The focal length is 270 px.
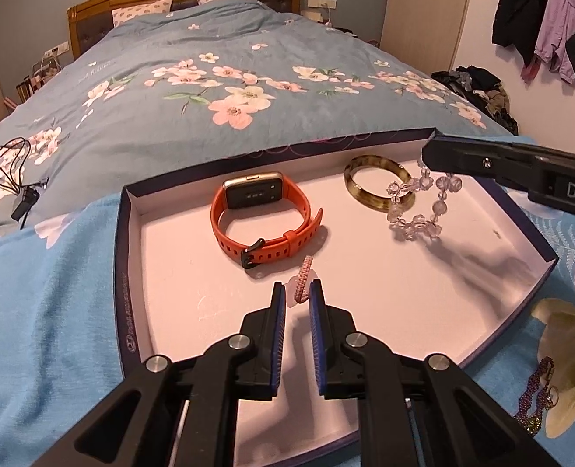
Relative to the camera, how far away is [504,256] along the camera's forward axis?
17.4cm

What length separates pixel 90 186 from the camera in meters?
0.293

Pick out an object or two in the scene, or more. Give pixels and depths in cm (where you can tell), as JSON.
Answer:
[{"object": "shallow tray", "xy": [131, 253], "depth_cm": 15.0}, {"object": "orange watch", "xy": [266, 223], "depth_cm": 18.6}, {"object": "amber bangle", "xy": [380, 183]}, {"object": "clear bead bracelet", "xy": [419, 205]}, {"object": "pink braided ring", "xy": [302, 281]}, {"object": "bed", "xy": [205, 83], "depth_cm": 44.3}]

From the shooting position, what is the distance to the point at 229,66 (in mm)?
607

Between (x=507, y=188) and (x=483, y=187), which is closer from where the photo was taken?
(x=483, y=187)

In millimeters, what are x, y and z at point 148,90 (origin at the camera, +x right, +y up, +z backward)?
(-266, 265, -407)

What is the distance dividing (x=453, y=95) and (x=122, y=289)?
3.061 ft

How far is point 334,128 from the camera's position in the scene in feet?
1.318

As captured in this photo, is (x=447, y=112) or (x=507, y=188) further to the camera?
(x=447, y=112)

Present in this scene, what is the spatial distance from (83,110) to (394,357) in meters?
0.749

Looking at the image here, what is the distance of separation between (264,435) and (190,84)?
1.728 feet

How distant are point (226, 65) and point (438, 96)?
0.609m

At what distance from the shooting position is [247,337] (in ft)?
0.264

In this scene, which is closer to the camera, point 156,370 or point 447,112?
point 156,370

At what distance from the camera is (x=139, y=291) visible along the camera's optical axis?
144 mm

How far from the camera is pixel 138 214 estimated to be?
17.9 cm

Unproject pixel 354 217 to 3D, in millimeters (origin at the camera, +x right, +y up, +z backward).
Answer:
(49, 12, -193)

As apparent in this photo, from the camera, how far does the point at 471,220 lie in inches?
7.83
